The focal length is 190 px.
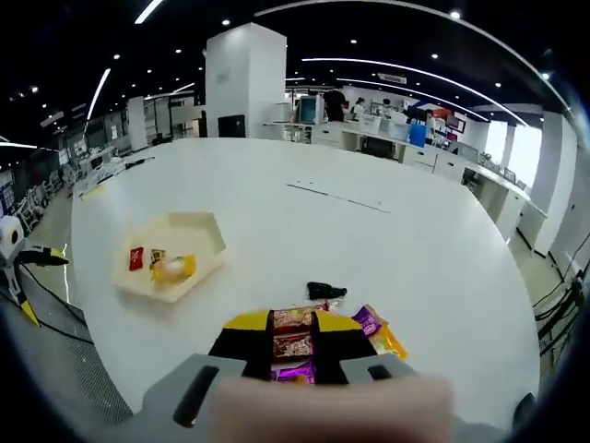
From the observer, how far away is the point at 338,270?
27.9 centimetres

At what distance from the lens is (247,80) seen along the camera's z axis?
7.440 ft

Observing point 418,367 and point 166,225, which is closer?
point 418,367

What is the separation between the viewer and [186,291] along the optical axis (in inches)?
8.64

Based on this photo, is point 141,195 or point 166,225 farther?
point 141,195

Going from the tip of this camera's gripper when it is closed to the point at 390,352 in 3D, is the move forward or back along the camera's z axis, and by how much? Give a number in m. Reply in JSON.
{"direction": "forward", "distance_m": 0.030}

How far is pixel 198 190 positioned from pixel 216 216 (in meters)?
0.175

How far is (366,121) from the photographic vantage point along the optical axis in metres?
1.955

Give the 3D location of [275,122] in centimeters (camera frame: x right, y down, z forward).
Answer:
(-25.8, -148.9, 256.9)

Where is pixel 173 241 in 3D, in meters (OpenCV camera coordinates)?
(-0.219, 0.031, 0.311)

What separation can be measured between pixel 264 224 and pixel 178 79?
7373mm

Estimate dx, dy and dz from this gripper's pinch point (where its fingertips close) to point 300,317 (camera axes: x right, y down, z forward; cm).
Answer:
(-0.2, 4.9, 7.3)

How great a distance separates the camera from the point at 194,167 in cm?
70.5

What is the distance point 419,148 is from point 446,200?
5.561ft

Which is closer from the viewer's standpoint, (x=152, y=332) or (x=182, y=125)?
(x=152, y=332)

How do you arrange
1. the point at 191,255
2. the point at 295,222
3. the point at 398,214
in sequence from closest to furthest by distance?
the point at 191,255 < the point at 295,222 < the point at 398,214

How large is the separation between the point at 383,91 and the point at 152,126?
8909mm

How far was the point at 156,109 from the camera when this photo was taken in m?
5.094

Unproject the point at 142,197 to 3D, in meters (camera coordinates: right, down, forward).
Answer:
(-0.483, -0.087, 0.486)

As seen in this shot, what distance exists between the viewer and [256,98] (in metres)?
2.559

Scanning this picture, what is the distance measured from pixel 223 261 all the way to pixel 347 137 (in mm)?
2590

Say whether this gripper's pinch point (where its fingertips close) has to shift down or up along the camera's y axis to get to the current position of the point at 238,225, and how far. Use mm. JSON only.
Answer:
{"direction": "up", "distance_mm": 53}

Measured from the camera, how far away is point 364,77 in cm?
503.4

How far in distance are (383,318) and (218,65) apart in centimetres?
368.5

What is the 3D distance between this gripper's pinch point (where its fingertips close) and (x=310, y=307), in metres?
0.095

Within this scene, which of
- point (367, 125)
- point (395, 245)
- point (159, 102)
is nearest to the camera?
point (395, 245)

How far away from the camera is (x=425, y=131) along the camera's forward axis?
5.527ft
